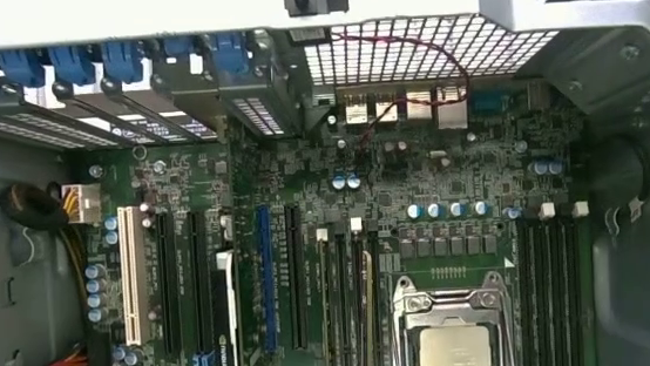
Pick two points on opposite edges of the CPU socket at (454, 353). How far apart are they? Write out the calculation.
Real size ≈ 7.5 cm
Edge pixels: (393, 357), (513, 351)
Size in the image = √((513 - 393)² + (357 - 351)²) = 120 px
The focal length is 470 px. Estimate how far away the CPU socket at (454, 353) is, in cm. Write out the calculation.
Depth = focal length · real size / size in the image = 470 · 7.5 / 120 = 29.4 cm
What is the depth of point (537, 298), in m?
0.29
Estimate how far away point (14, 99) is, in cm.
18.7
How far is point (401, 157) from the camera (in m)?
0.29
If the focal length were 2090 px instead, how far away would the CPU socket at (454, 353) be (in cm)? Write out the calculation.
Depth = focal length · real size / size in the image = 2090 · 7.5 / 120 = 130.6 cm
